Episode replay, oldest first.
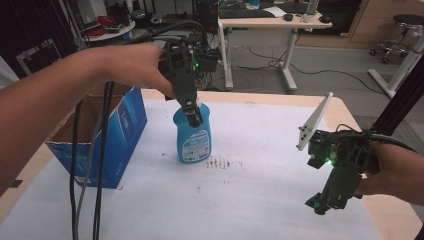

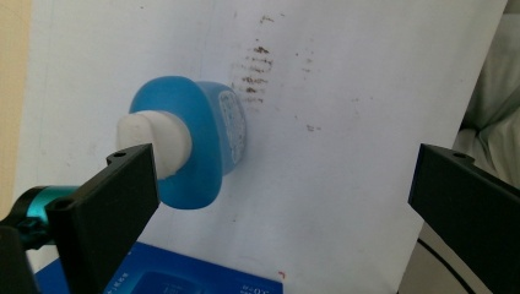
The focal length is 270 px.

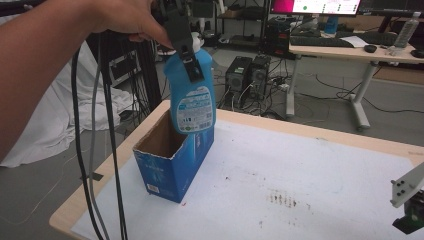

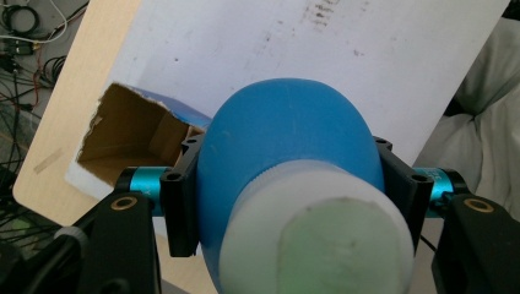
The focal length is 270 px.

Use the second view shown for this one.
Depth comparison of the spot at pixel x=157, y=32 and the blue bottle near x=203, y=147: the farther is the spot at pixel x=157, y=32.
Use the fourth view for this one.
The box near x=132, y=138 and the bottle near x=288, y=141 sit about 35 centimeters from each other.
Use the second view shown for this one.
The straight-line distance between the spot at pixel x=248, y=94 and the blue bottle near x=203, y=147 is 17 centimeters.
